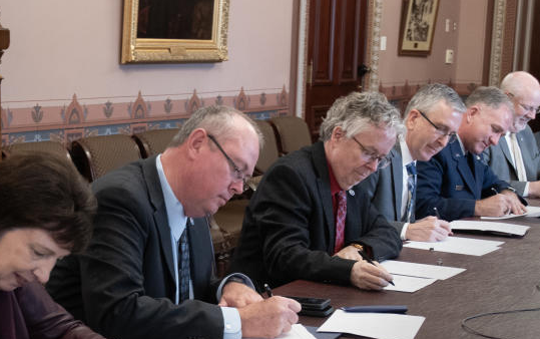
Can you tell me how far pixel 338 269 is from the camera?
112 inches

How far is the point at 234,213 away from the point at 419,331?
133 inches

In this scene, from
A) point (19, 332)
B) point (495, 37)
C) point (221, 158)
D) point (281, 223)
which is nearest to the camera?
point (19, 332)

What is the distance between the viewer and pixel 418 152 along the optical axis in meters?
3.97

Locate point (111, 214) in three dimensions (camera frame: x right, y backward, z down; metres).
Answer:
(-0.40, -2.33, 0.11)

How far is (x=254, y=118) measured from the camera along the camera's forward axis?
6782 millimetres

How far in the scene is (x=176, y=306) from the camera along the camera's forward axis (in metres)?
2.19

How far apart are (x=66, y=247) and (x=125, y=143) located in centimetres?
336

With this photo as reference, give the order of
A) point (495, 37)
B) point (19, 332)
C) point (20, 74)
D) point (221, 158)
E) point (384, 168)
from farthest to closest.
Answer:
1. point (495, 37)
2. point (20, 74)
3. point (384, 168)
4. point (221, 158)
5. point (19, 332)

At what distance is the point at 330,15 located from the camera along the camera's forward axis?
297 inches

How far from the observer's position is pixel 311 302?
2.51 meters

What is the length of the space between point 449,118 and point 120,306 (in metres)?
2.05

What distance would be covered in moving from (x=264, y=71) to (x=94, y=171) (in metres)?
2.23

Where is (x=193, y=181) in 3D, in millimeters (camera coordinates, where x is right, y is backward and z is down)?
(-203, -2461, 31)

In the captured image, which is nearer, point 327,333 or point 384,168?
point 327,333

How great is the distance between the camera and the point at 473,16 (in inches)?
384

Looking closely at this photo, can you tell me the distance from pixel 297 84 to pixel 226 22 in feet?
3.84

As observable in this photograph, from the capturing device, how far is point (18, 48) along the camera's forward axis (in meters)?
4.76

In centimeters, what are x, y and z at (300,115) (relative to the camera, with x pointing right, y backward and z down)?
(24, -733, -43)

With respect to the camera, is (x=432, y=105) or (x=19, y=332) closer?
(x=19, y=332)

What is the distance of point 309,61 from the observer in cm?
734

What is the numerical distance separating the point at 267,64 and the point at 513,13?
12.2ft

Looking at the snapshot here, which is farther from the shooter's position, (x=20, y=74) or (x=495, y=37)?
(x=495, y=37)
